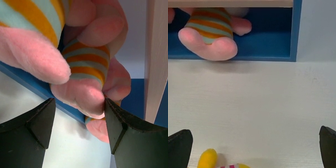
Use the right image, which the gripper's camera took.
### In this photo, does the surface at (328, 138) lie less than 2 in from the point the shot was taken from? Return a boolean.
False

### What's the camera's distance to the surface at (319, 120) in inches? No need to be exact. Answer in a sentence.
It's about 14 in away.

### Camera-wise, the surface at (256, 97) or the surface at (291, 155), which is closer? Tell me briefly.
The surface at (291, 155), by the look of it.

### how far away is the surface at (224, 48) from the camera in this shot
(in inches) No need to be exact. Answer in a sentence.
The camera is 15 in from the surface at (224, 48).

